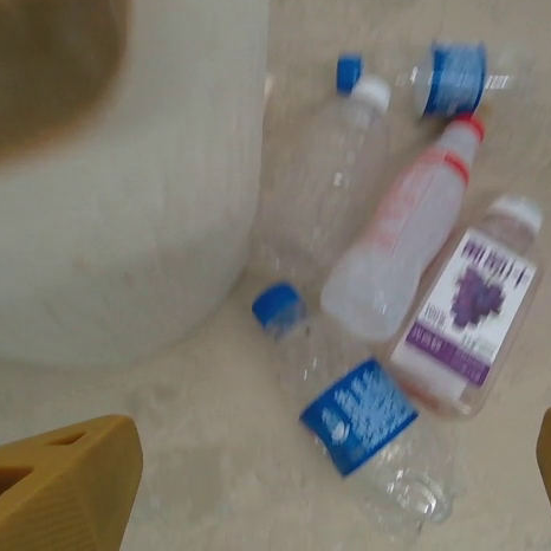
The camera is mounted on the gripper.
1. Trimming one side off the image so that the bin at pixel (112,220) stays in, which side goes, the left or right?
right
2. Would a gripper nudging the bin at pixel (112,220) straight to the image's closest side edge push it left or right?
left
